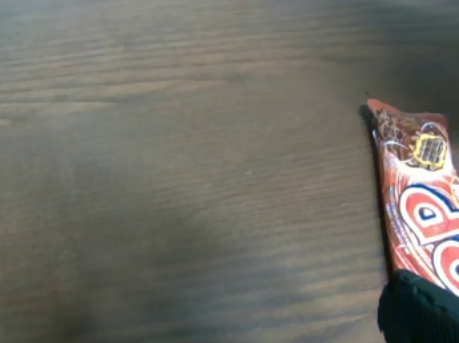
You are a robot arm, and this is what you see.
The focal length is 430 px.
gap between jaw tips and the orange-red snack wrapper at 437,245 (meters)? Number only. 0.18
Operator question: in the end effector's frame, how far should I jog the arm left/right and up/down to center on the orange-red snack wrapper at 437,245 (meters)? 0.13 to the right; 0.07 down
